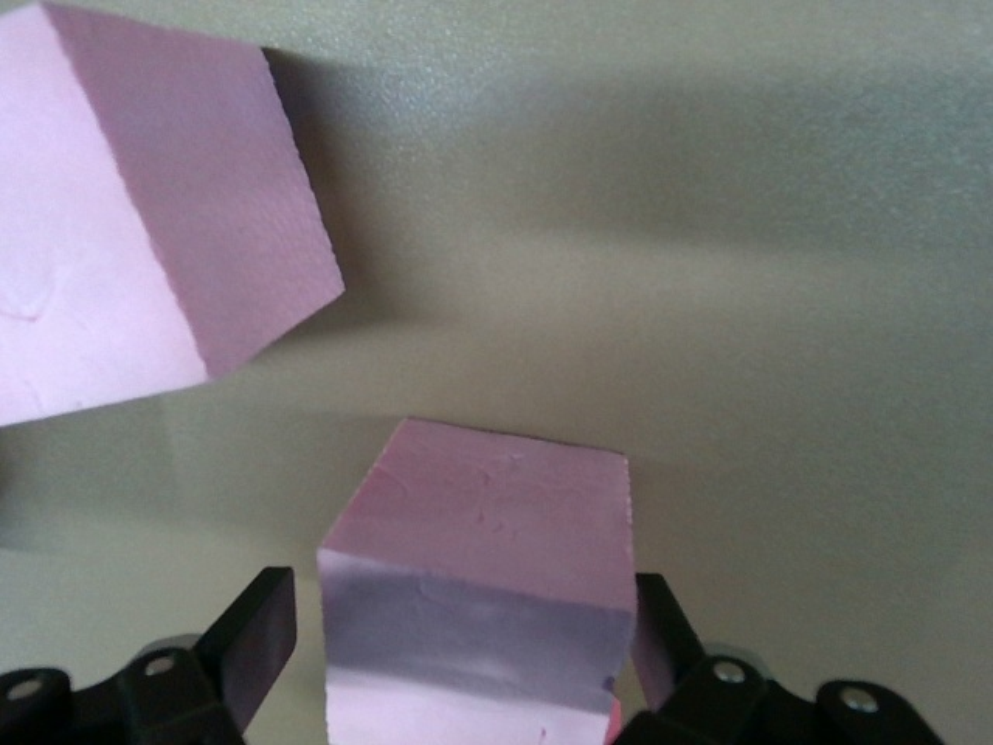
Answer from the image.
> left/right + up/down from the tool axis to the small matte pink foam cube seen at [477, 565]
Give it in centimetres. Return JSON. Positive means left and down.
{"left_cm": -0.6, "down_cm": -2.9}
